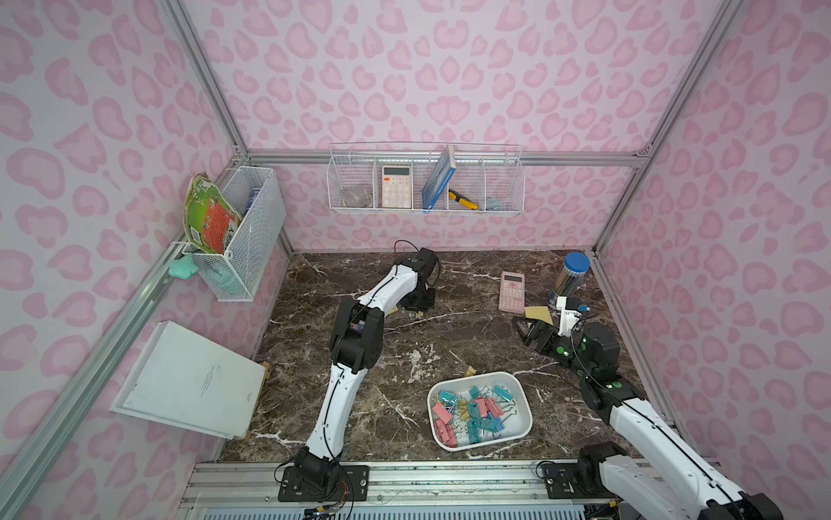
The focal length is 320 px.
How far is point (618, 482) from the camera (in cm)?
59.2
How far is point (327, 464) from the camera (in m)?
0.642
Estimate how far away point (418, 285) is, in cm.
79.5
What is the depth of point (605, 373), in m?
0.626
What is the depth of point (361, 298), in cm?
66.5
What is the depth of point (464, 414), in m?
0.832
